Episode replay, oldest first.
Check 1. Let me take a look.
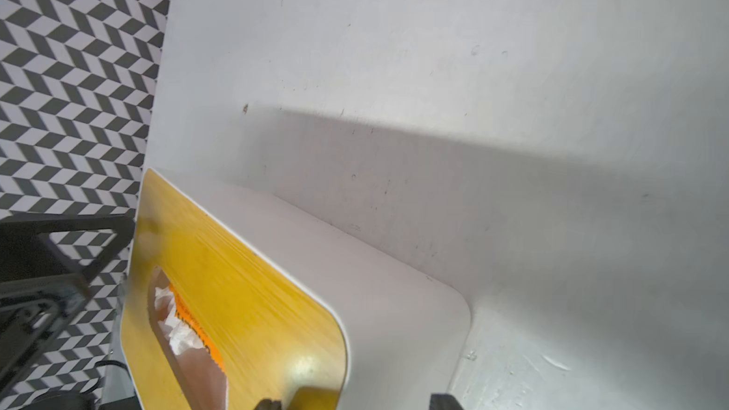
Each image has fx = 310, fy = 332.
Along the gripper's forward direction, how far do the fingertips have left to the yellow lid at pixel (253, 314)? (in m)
0.026 m
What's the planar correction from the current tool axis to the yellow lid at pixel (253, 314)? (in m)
left: 0.030 m / up: 0.010 m
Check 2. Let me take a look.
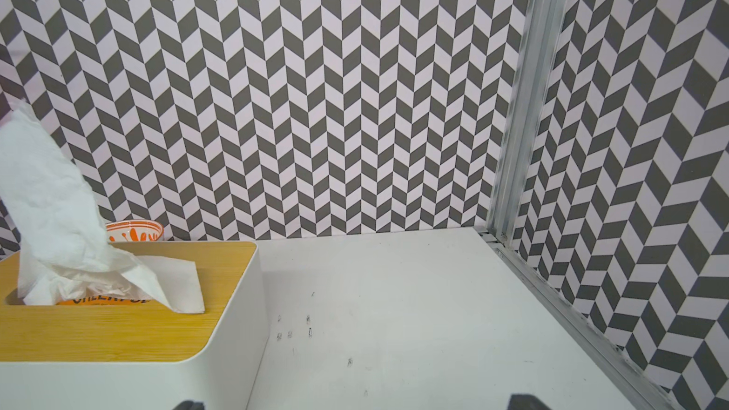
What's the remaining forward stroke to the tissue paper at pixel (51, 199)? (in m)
0.093 m
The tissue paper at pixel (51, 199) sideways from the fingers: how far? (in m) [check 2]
left: 0.154 m
